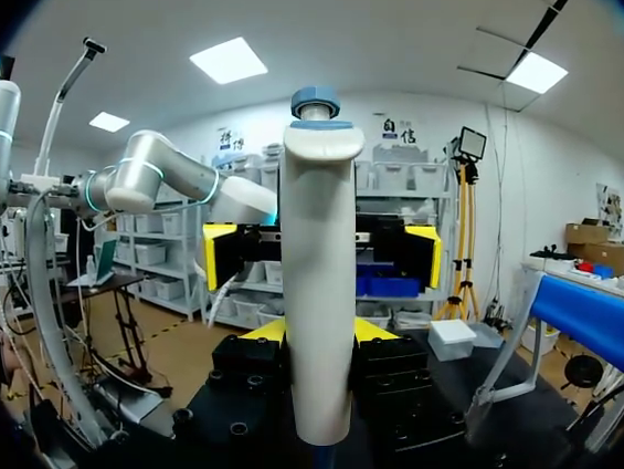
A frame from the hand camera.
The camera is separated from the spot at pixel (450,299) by 5.0 ft.
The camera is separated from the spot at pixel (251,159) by 6.7 ft.
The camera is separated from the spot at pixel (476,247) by 6.7 ft.
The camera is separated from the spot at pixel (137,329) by 5.7 ft.
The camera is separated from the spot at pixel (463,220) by 4.8 ft.
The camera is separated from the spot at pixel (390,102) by 7.2 ft.
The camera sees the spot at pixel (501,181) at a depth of 6.3 ft.
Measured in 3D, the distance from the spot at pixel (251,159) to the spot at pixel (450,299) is 6.9 ft.
